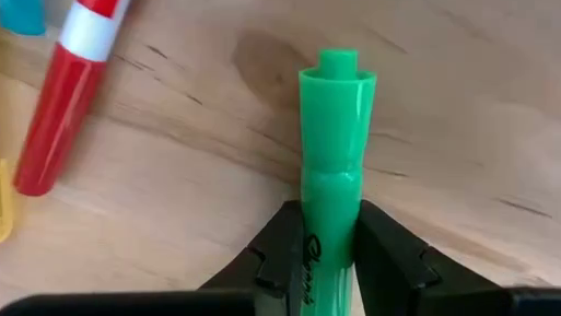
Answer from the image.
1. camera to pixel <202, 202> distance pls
0.114 m.
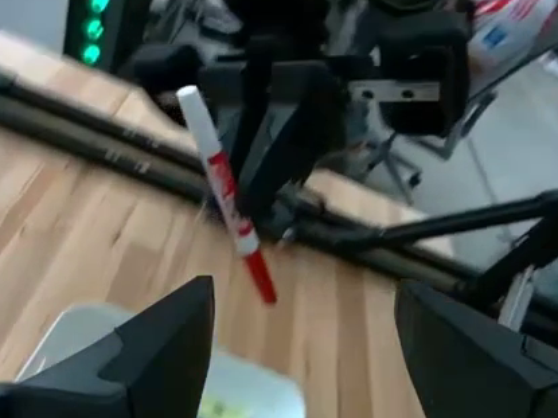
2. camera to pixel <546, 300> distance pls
0.696 m.
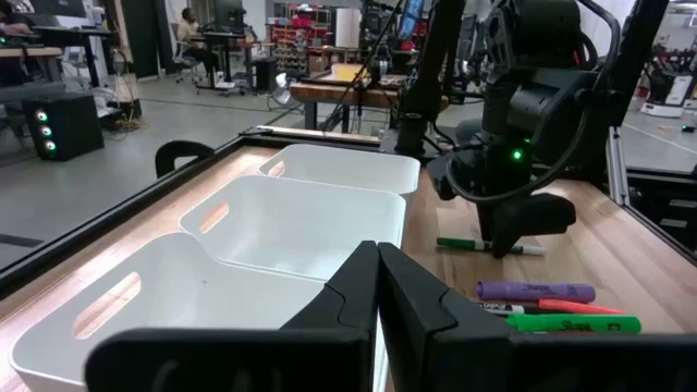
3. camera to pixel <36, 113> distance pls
2.635 m.
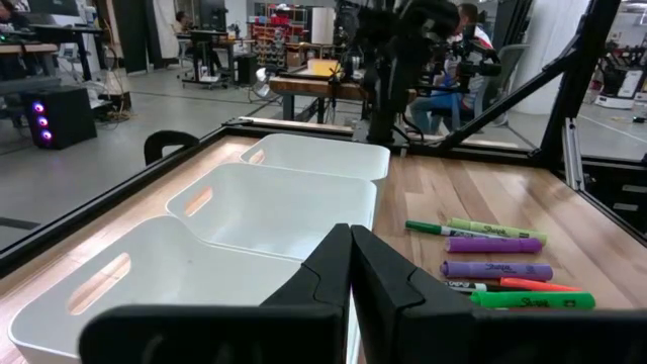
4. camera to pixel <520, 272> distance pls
0.352 m.
